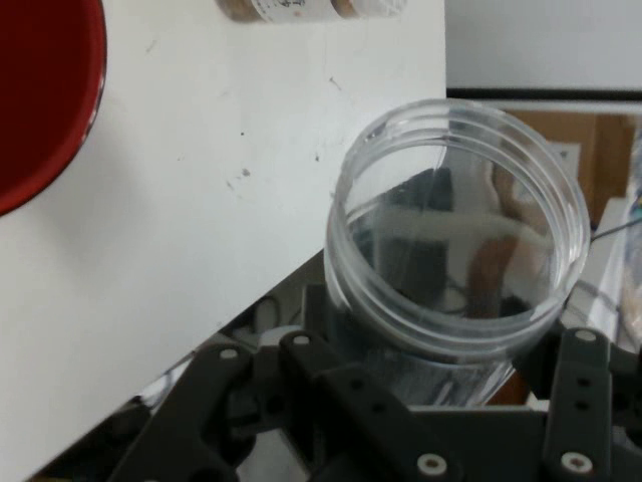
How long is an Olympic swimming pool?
50 metres
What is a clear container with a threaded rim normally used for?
Storing food or small items
Given the point at <62, 241> and the red bowl seen at <40, 99>, return the one farther from the camera. Reply in plain English.
The point at <62, 241> lies farther out.
Say the depth of the point at <216, 195>. Reply in plain English.
It's 17.1 inches away.
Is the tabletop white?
Yes, it's white
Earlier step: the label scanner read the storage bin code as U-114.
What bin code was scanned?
The scanned bin code was U-114.
What distance separates the point at <8, 244> from the camera? Reply in plain English.
The point at <8, 244> sits about 12.3 inches away.
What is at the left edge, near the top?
A red, round bowl or dish
